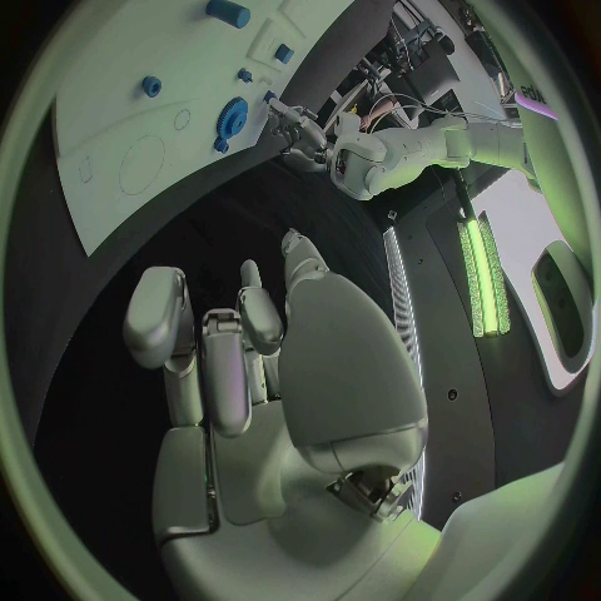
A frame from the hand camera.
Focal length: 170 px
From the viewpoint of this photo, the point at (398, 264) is 1.9m away.
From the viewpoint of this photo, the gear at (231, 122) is 0.2m away.
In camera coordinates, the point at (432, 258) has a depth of 1.5m.
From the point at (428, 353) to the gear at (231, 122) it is 1.7m.
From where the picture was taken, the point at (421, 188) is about 2.0m away.
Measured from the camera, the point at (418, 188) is 2.1m away.
